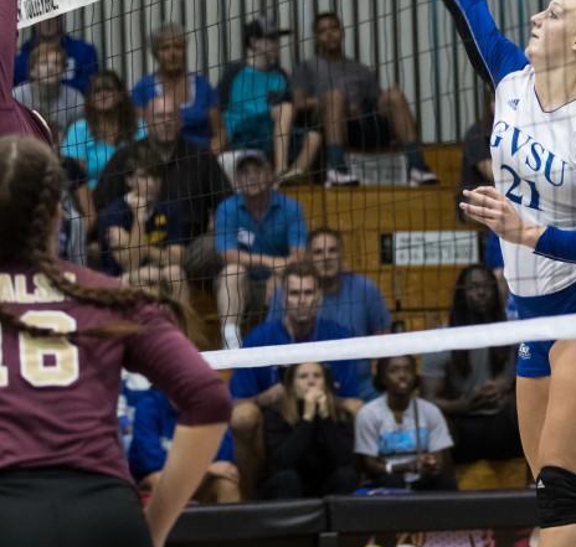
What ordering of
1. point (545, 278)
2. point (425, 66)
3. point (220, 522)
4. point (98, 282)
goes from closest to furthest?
1. point (98, 282)
2. point (545, 278)
3. point (220, 522)
4. point (425, 66)

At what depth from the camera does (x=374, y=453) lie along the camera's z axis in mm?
10225

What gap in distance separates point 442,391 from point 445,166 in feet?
6.46

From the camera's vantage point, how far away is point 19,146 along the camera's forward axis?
3.88m

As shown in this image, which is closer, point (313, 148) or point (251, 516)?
point (251, 516)

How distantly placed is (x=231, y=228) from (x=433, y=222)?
72.3 inches

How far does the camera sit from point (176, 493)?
391 cm

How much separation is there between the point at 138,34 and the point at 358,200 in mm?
2069

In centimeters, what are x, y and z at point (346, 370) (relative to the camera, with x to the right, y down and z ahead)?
(31, 51, 1065)

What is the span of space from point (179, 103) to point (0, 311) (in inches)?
292

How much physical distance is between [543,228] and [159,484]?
5.88 ft

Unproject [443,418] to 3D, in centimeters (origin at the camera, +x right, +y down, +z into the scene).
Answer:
(80, 75, 1050)

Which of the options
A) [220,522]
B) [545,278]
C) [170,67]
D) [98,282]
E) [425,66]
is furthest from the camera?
[425,66]

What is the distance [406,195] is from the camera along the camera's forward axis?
1155 centimetres

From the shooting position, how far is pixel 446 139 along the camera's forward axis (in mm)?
13632

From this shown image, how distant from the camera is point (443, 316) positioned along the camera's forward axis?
36.0ft

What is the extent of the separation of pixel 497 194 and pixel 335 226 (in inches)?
231

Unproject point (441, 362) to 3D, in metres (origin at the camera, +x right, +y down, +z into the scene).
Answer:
(0.82, 0.48, 10.90)

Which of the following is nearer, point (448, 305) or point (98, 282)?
point (98, 282)

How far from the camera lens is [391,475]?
1012 centimetres

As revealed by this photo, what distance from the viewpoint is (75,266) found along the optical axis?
4.01 meters

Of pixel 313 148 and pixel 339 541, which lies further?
pixel 313 148

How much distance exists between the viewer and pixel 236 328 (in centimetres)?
965
